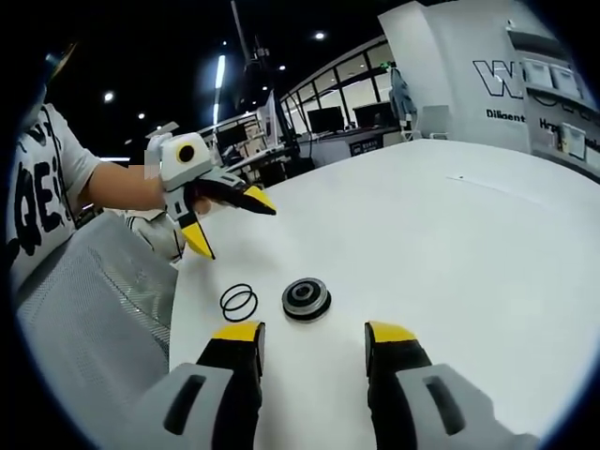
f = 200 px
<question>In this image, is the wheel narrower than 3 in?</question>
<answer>yes</answer>
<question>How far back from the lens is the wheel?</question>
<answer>Estimated at 6.4 in.</answer>
